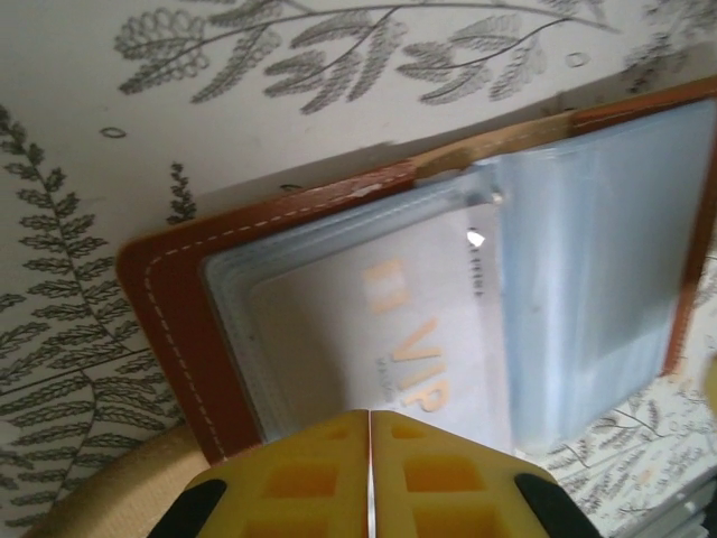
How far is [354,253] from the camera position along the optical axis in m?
0.088

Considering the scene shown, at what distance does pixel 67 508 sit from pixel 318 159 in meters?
0.085

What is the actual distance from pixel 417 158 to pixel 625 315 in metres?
0.092

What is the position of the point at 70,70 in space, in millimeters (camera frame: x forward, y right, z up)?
(63, -43, 29)

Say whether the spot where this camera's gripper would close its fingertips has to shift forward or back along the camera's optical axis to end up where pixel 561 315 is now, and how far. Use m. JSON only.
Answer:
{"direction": "forward", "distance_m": 0.028}

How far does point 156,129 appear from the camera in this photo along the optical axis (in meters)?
0.071

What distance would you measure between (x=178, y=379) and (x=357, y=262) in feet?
0.136

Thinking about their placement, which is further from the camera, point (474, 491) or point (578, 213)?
point (578, 213)

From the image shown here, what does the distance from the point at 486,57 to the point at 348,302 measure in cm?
6.0

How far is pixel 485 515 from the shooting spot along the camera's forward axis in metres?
0.058

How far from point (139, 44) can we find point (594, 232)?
0.112m

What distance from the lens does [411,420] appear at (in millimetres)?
84

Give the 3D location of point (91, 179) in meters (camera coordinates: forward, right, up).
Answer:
(0.069, -0.043, 0.014)

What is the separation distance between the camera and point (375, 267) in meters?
0.091

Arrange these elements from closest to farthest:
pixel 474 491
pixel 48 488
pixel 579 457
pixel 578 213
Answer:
1. pixel 474 491
2. pixel 48 488
3. pixel 578 213
4. pixel 579 457

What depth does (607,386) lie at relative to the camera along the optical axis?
0.142 meters

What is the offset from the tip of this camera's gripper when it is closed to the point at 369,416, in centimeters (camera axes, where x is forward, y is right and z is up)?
(-0.8, 0.0, 0.5)

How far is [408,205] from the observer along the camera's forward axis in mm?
90

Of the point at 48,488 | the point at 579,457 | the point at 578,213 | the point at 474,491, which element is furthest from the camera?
the point at 579,457

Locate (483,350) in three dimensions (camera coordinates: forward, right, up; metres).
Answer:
(0.112, 0.031, -0.021)

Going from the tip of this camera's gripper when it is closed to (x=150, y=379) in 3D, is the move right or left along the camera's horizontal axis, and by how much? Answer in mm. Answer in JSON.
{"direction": "left", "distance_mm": 43}

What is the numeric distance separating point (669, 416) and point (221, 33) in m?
0.244

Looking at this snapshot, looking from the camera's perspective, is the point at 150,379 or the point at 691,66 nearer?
the point at 150,379

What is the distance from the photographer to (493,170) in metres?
0.098

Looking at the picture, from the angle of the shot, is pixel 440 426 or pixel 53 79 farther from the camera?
pixel 440 426

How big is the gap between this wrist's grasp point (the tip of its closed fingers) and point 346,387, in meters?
0.010

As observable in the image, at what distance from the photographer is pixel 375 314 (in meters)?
0.094
